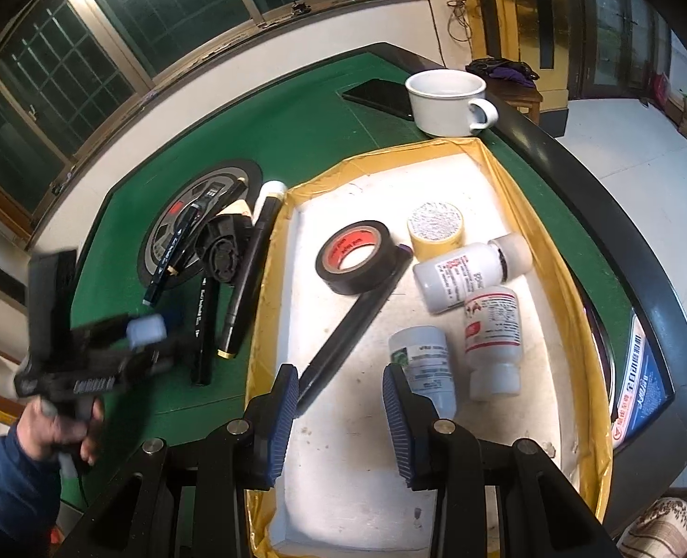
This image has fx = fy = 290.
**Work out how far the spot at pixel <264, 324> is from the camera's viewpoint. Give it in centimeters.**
18.5 cm

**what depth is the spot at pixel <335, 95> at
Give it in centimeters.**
40.5 cm

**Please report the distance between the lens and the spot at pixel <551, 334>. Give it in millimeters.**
138 mm

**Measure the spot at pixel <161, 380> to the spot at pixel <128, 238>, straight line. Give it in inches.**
12.2 in

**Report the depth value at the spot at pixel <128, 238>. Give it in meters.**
0.392 m

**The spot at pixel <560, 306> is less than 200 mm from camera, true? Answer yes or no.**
yes

